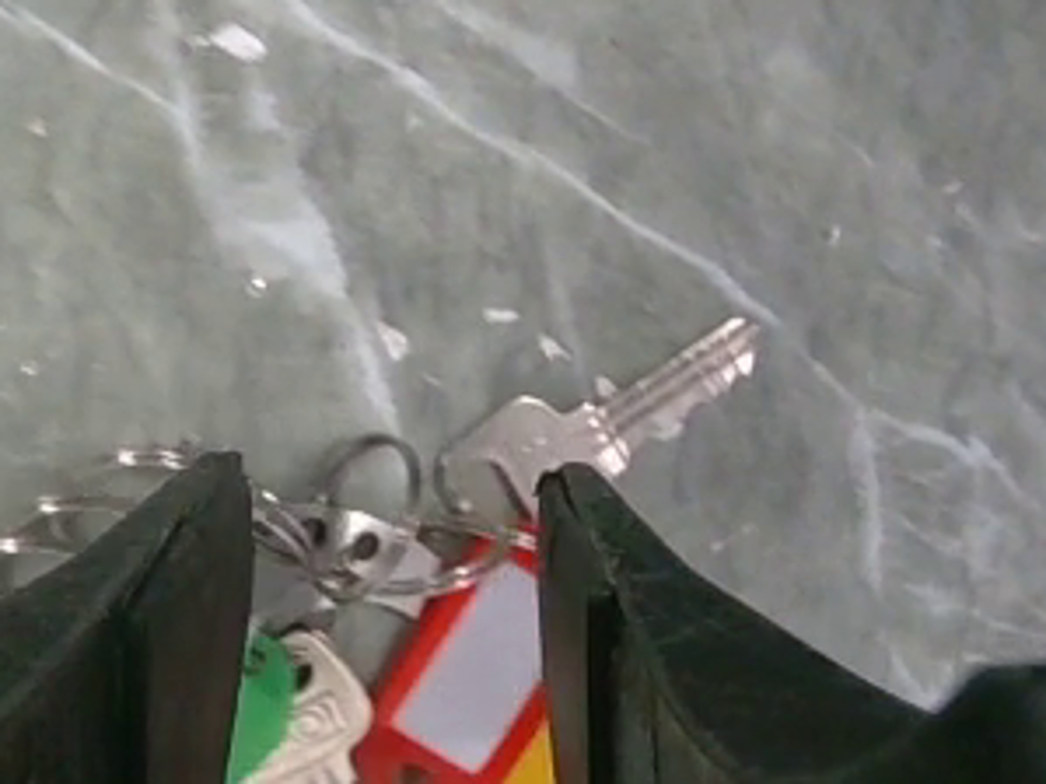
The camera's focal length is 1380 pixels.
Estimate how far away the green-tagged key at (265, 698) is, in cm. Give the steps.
Real size ≈ 1.8 cm
Endpoints: (253, 772), (276, 641)
Size in the image = √((276 - 253)² + (772 - 641)²) = 133 px
Depth = focal length × real size / size in the image = 1380 × 1.8 / 133 = 18.7 cm
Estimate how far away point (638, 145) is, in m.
0.199
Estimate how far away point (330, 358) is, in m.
0.190
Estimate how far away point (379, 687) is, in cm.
19.8
